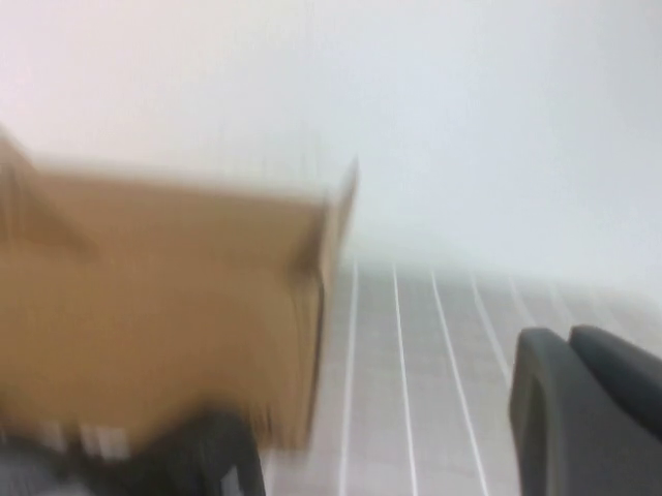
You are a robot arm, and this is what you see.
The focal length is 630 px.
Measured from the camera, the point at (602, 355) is 9.7 cm away.
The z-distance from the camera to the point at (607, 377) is 8.5 cm.
